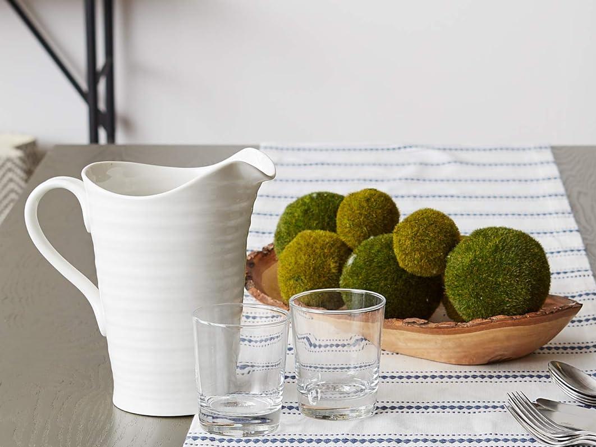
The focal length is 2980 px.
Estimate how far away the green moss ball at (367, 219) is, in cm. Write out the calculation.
Endpoints: (335, 232), (395, 203)
True size ≈ 5.9 cm
Apparent size = √((395 - 335)² + (232 - 203)²) = 67 px
Depth = focal length × true size / apparent size = 2980 × 5.9 / 67 = 262.4 cm
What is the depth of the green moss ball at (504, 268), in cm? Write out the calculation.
Endpoints: (443, 275), (551, 275)
True size ≈ 9.4 cm
Apparent size = 551 - 443 = 108 px
Depth = focal length × true size / apparent size = 2980 × 9.4 / 108 = 259.4 cm
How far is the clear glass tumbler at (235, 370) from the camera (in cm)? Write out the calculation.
Endpoints: (241, 303), (241, 436)
True size ≈ 10.9 cm
Apparent size = 436 - 303 = 133 px
Depth = focal length × true size / apparent size = 2980 × 10.9 / 133 = 244.2 cm
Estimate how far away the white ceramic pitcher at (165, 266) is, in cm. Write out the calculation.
Endpoints: (150, 165), (150, 416)
True size ≈ 20.9 cm
Apparent size = 416 - 165 = 251 px
Depth = focal length × true size / apparent size = 2980 × 20.9 / 251 = 248.1 cm
